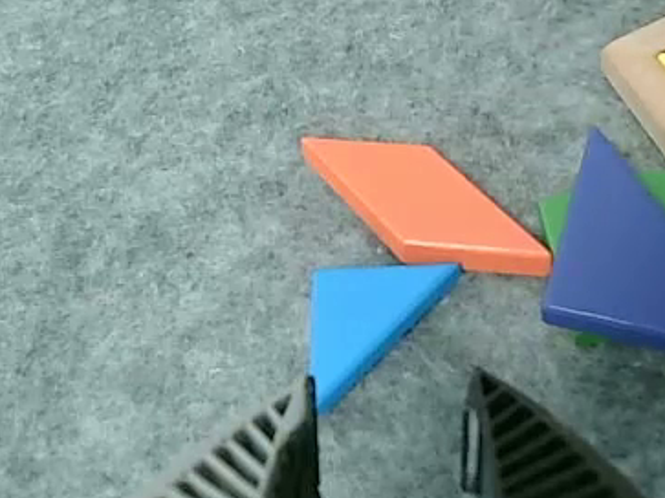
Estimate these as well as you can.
Q1. Let me know the depth of the spot at pixel x=112, y=270. Measure in centimeters. Just the number.
A1. 19.8

Q2. Let me know the depth of the spot at pixel x=466, y=328. Measure in centimeters. Just the number.
A2. 17.7

Q3. Let me know the depth of the blue triangle @ x=361, y=326. Measure in centimeters. Just the number.
A3. 17.7

Q4. Let me know the depth of the spot at pixel x=618, y=321. Measure in centimeters. Just the number.
A4. 15.8

